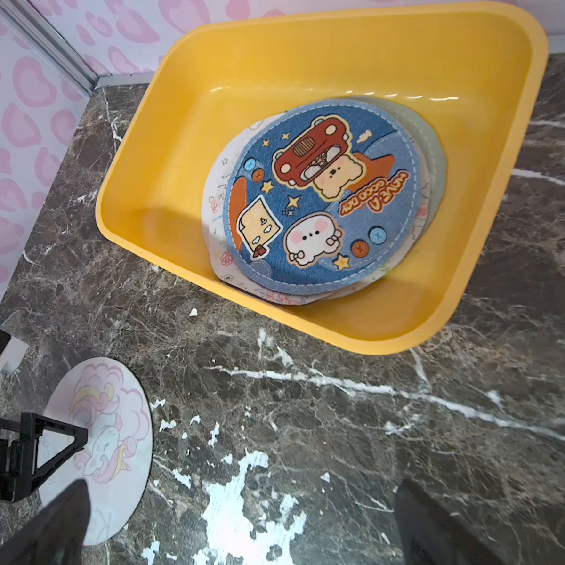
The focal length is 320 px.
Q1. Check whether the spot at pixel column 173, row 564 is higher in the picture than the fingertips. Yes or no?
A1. no

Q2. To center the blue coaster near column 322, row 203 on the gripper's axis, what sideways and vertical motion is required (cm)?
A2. 6.9 right, then 2.1 up

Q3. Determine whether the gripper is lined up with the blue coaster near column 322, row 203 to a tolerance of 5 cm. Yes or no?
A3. no

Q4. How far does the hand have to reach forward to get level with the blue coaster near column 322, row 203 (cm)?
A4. 22.2

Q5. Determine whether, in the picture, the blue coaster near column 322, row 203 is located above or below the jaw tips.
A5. above

